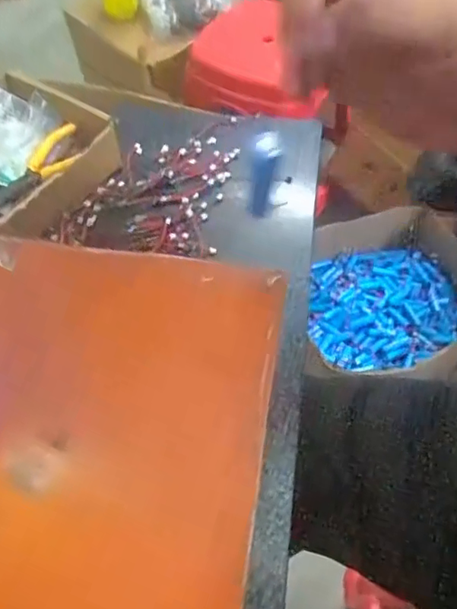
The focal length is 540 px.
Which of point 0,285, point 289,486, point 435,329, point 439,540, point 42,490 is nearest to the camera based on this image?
point 42,490

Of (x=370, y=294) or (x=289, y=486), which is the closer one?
(x=289, y=486)

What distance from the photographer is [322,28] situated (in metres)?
0.220

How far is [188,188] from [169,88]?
701 millimetres

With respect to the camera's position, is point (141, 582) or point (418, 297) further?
point (418, 297)

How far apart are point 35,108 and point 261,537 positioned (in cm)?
40.3

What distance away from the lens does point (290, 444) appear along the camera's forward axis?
13.72 inches

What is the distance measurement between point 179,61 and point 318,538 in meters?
0.892

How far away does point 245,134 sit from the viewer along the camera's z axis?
0.508 meters

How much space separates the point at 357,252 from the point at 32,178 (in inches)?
29.64

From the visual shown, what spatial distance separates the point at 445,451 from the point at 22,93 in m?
0.489

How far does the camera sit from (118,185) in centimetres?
48.5

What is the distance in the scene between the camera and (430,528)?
0.448m

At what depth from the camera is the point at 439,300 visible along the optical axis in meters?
1.006

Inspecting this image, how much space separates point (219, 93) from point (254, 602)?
947mm

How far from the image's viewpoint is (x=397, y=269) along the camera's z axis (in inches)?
41.15

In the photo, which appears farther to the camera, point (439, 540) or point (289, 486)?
point (439, 540)

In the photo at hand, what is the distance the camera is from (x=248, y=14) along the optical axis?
895 millimetres

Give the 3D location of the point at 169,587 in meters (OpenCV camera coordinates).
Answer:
(-0.026, 0.125, 0.237)

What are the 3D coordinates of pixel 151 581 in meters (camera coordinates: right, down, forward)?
(-0.034, 0.122, 0.237)

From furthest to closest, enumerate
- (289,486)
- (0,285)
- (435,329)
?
(435,329)
(289,486)
(0,285)

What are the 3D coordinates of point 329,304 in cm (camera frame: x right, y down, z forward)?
(18.6, -0.1, 99.8)

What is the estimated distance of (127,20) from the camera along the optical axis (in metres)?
1.153
